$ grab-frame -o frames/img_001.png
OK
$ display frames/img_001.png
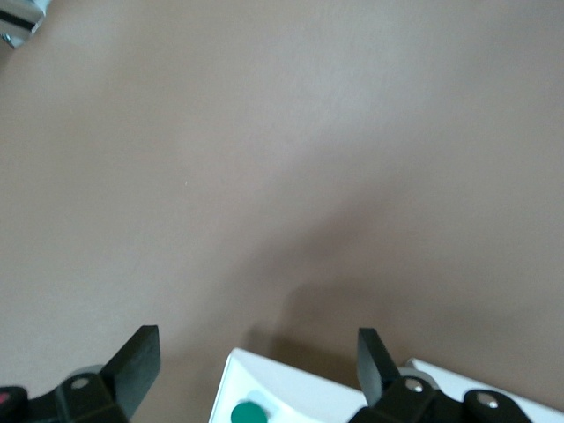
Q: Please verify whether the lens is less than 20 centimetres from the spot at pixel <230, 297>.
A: No
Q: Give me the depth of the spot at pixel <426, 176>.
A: About 35.8 centimetres
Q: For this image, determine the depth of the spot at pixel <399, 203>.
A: About 36.7 centimetres
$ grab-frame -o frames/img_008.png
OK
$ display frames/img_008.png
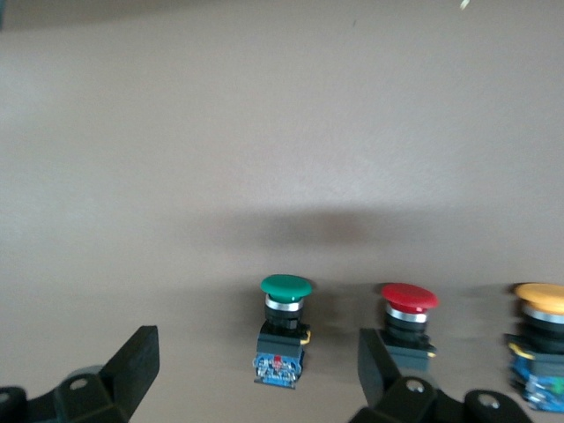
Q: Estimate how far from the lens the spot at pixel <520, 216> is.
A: About 24.9 centimetres
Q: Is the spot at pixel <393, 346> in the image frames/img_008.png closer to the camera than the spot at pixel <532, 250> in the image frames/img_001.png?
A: Yes
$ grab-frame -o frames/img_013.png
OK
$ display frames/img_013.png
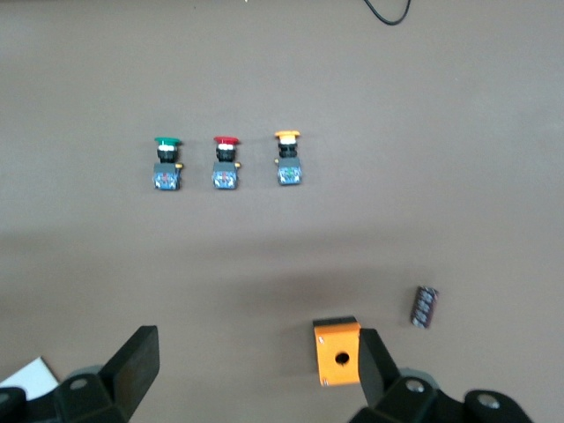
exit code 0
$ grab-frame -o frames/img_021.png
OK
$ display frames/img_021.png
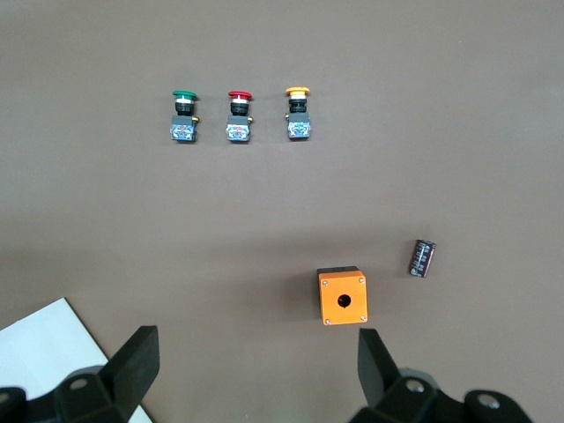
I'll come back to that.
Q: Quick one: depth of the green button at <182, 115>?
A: About 55.6 centimetres
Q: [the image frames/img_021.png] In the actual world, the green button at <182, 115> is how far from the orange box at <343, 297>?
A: About 39.8 centimetres
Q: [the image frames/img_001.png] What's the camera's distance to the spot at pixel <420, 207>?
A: About 36.5 centimetres
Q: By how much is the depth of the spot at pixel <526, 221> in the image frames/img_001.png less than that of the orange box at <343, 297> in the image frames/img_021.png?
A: 20.9 centimetres
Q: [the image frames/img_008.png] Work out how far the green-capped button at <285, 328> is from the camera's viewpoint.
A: About 25.5 centimetres
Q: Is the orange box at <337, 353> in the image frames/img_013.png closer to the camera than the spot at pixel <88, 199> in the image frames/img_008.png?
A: No
